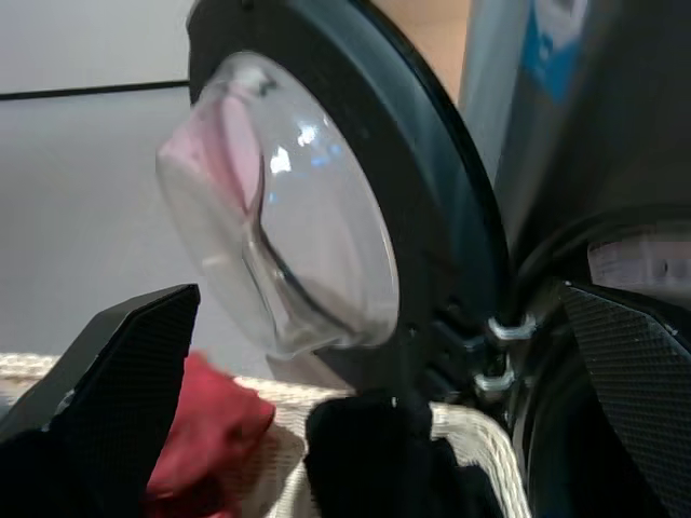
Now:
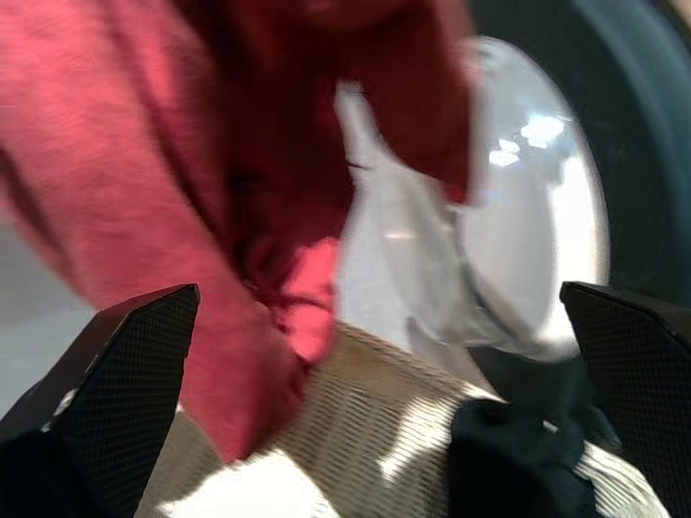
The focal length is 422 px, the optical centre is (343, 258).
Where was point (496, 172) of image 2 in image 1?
[283, 174]
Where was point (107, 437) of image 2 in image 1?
on the gripper
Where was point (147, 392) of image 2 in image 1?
on the gripper
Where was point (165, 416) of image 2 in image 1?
on the gripper
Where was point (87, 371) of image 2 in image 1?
on the gripper
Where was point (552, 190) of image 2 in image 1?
[333, 179]
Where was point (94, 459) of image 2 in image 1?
on the gripper
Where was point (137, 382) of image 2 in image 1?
on the gripper
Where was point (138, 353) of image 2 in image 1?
on the gripper
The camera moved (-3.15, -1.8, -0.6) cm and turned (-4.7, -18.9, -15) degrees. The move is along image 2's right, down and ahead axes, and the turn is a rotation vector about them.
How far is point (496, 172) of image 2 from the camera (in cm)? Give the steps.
In image 1: (283, 174)
Lens distortion: small
Without the rotation = (283, 174) rotated by (4.7, 18.9, 15) degrees = (452, 141)
Disparity in x = 452 - 496 = -44 px
Pixels from centre = 452 - 343 = 109 px
Depth = (focal length × move right - pixels from centre × move ahead) / disparity = (422 × (-3.15) - 109 × (-0.6)) / (-44) = (-1329.3 - (-65.4)) / (-44) = -1263.9 / (-44) = 28.7 cm
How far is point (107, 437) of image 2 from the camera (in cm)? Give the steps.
In image 1: it moves with the camera, so can't triangulate
Depth ≈ 7.0 cm
